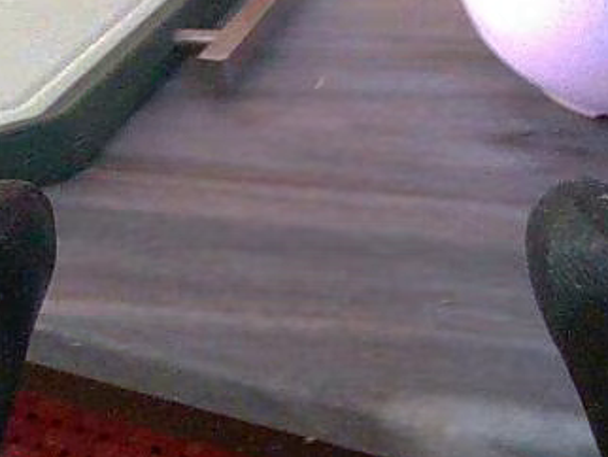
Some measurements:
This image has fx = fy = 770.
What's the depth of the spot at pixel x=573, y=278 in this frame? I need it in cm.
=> 9.2
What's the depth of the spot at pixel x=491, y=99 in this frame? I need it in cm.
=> 28.4
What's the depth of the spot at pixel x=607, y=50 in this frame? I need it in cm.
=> 22.2
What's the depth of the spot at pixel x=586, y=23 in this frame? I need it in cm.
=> 21.9
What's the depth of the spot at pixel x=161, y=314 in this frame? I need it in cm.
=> 20.7
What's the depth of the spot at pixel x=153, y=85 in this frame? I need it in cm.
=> 29.6
